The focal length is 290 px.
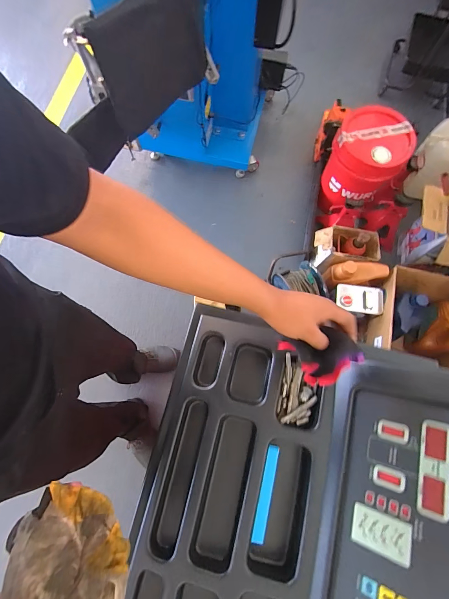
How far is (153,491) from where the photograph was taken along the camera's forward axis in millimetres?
526

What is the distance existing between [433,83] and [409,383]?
182.2 cm

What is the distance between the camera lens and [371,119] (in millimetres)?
1154

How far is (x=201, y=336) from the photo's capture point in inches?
23.12

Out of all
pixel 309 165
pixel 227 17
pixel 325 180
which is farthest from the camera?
pixel 309 165

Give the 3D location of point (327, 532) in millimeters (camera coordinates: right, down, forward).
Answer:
(158, 359, 455)

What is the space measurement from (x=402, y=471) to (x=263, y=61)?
1.658m

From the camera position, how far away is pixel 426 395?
0.438 metres

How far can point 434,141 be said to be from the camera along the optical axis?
1.310 metres

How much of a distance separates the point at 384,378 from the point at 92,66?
1.235 meters

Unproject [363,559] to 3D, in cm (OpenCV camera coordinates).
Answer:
(19.8, 37.1, 42.0)

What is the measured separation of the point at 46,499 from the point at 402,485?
47.0 centimetres

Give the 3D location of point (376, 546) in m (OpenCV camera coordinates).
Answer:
(0.214, 0.348, 0.415)

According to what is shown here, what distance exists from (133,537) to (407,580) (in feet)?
1.350

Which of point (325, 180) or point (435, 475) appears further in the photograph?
point (325, 180)

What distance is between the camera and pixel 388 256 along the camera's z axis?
4.759 ft

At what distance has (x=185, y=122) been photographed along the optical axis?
1245 mm

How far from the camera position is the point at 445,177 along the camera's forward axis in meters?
0.985

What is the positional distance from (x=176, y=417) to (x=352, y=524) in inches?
12.80

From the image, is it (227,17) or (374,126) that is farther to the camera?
(374,126)

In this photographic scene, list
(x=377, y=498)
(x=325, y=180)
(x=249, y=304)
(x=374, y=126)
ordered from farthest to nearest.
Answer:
1. (x=325, y=180)
2. (x=374, y=126)
3. (x=377, y=498)
4. (x=249, y=304)

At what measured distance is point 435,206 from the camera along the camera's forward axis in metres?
1.077

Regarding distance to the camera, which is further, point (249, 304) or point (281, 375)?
point (281, 375)
